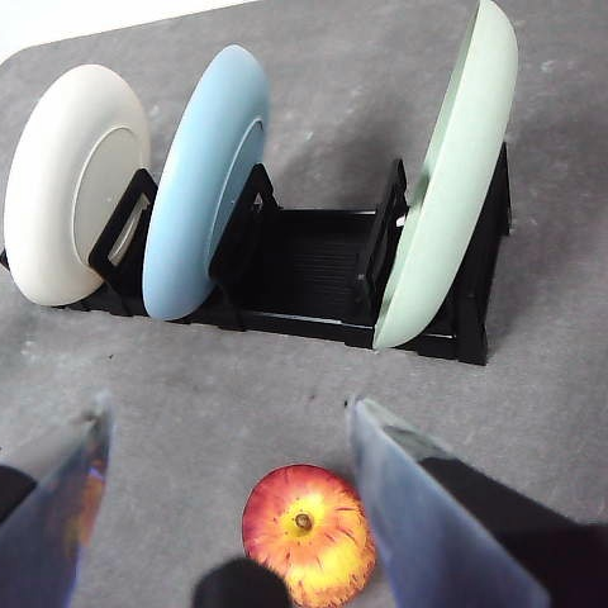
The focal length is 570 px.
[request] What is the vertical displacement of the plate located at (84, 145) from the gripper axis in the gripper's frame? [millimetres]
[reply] Go 29 mm up.
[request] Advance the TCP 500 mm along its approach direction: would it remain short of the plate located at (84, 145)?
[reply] no
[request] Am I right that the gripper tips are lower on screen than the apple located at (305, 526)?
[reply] No.
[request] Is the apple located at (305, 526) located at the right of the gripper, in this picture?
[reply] yes
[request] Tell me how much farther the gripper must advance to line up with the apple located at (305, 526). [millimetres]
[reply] 118 mm.
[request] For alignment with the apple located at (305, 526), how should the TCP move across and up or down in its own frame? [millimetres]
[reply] You'd move 38 mm right and 143 mm down.
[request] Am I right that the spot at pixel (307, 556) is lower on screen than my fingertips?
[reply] Yes.
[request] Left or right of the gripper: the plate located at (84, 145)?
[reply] For the plate located at (84, 145), it's left.
